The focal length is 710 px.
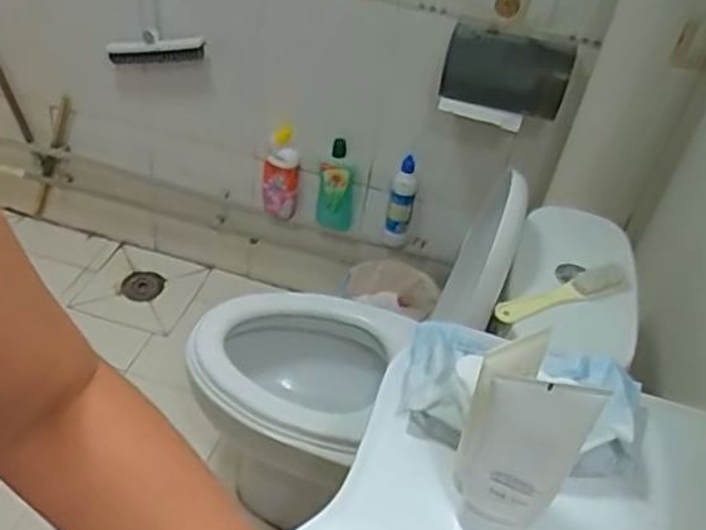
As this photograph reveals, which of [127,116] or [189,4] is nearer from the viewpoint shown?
[189,4]

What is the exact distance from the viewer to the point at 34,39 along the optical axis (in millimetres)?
1664

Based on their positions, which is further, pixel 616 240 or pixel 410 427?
pixel 616 240

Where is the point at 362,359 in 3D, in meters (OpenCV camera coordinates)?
(0.017, 0.185, 1.389)

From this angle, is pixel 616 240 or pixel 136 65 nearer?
pixel 616 240

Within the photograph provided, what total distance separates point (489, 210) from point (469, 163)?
0.134 metres

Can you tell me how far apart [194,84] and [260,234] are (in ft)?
1.376

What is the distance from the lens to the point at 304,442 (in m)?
1.160

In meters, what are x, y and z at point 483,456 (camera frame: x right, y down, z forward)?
(0.094, 0.139, 0.525)

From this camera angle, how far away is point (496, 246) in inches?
48.17

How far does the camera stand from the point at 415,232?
1.791 m

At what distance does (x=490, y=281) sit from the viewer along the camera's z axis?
1279 millimetres

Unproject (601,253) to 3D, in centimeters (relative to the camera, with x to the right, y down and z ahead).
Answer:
(38.4, -1.9, 113.7)

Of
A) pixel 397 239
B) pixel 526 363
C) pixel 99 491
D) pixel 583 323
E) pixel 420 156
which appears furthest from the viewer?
pixel 397 239

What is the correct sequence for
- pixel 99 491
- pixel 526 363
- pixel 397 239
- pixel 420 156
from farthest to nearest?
pixel 397 239 → pixel 420 156 → pixel 526 363 → pixel 99 491

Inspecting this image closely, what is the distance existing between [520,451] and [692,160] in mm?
901

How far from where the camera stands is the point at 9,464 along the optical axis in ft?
1.157

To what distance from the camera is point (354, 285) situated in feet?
5.662

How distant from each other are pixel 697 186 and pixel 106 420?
107.7cm

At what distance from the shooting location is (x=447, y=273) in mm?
1728

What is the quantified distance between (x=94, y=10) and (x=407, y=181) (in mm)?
813

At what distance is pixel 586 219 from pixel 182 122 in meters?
0.994

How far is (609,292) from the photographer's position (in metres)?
0.997
